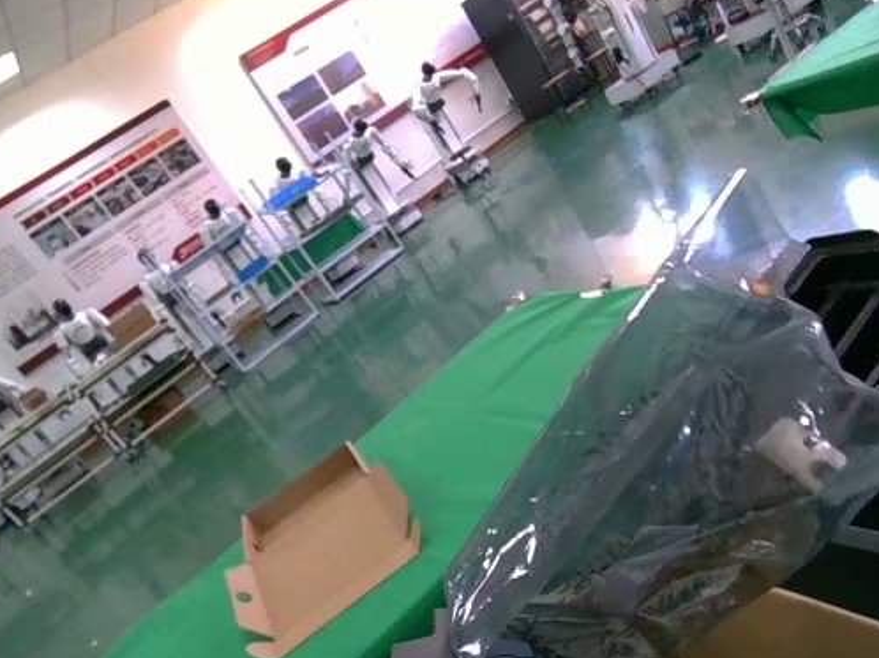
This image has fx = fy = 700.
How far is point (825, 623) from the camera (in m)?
0.344
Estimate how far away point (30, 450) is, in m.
7.037
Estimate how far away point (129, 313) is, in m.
6.882
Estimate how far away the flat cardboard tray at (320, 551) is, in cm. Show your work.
Actual span ≈ 29.7 cm
Edge pixels: (233, 609), (397, 484)
Apparent span = √((397 - 233)² + (609 - 484)²) = 206 px
Depth = focal length × actual span / apparent span = 700 × 29.7 / 206 = 100.9 cm
